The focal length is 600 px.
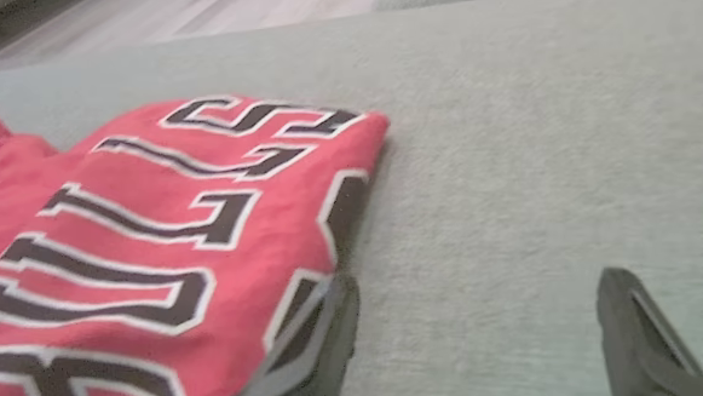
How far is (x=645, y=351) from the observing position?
78mm

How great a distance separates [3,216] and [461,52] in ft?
0.651

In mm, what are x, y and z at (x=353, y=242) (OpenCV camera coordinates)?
(1, 15, 200)

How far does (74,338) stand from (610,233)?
14.2 cm

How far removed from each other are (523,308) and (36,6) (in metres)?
2.884

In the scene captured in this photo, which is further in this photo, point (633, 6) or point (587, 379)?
point (633, 6)

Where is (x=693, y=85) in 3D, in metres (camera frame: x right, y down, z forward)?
(0.131, -0.044, 0.214)

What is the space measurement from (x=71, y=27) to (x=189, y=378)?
2.368 meters

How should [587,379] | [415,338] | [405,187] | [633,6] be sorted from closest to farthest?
[587,379] → [415,338] → [405,187] → [633,6]

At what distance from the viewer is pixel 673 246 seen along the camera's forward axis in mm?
155

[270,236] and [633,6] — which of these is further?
[633,6]

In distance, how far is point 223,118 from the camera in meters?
0.238

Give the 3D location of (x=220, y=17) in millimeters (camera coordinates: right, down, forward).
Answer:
(-370, -525, 1900)

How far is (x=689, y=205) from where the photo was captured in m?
0.165

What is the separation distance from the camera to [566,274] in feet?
0.527

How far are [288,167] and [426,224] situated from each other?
0.049 m

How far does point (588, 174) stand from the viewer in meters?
0.190

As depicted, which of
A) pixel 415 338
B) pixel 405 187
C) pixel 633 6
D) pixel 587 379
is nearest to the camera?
pixel 587 379

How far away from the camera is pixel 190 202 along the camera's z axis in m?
0.194

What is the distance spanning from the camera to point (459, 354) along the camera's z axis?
154 mm

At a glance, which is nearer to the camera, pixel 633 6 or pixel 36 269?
pixel 36 269

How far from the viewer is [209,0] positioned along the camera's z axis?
206.6 centimetres

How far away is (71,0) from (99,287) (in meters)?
2.714
